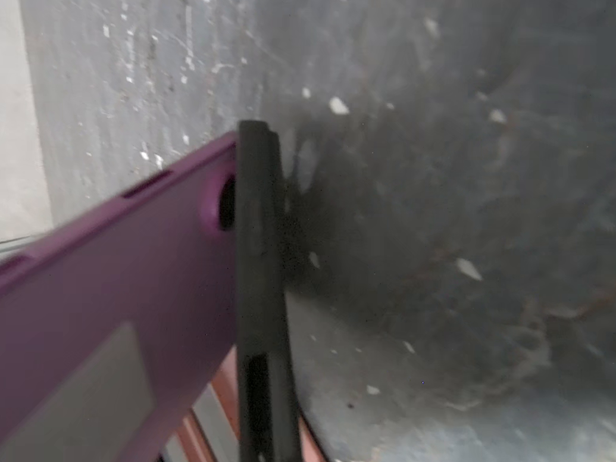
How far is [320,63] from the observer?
0.404 ft

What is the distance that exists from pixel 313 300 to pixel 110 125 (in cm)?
23.4

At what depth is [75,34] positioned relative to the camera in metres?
0.32

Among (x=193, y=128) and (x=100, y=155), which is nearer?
(x=193, y=128)

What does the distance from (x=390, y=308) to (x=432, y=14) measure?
0.238 ft

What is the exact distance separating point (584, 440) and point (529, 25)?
0.08m

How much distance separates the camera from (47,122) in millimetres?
509

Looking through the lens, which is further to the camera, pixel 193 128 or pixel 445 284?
pixel 193 128

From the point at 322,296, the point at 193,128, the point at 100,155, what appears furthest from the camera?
the point at 100,155

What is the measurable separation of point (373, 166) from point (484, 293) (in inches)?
1.71

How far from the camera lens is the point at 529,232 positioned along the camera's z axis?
88 millimetres

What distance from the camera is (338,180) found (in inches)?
5.04

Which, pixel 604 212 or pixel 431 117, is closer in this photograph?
pixel 604 212

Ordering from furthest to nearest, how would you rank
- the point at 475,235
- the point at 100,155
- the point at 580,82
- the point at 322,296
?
the point at 100,155 → the point at 322,296 → the point at 475,235 → the point at 580,82

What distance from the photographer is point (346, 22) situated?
0.11 metres

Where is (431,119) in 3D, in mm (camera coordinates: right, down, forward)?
(29, -24, 100)

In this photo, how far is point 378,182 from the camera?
0.12m

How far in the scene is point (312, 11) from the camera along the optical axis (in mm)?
122

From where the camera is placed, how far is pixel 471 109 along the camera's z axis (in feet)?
0.30

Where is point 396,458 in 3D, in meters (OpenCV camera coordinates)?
(0.031, 0.075, 0.135)

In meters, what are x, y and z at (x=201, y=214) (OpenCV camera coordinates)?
(-0.029, -0.004, 0.107)

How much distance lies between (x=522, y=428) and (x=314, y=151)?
0.307 feet
